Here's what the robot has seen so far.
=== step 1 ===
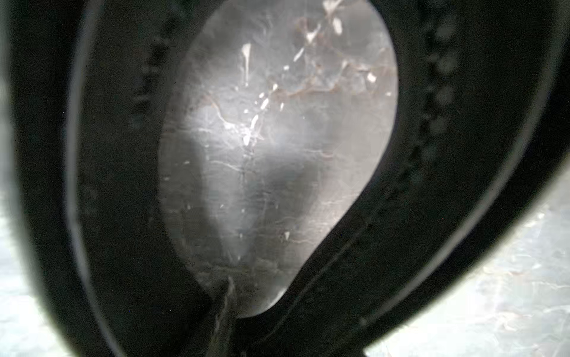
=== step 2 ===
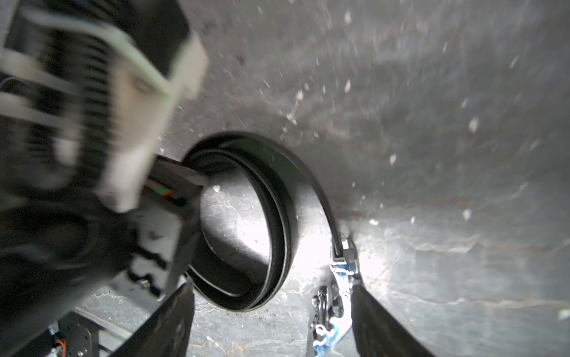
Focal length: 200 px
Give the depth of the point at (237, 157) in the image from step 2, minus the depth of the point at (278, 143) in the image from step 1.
9.1 cm
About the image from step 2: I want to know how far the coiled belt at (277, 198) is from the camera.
16.5 cm
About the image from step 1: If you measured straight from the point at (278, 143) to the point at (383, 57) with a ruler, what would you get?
4.8 cm
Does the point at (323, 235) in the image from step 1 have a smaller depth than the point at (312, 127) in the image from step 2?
yes
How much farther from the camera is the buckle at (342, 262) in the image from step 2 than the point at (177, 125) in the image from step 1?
9.0 cm
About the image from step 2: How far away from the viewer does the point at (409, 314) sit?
15.8 cm
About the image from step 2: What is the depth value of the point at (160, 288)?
10.4 cm
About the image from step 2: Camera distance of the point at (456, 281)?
14.6 cm
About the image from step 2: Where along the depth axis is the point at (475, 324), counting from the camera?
14.5 cm
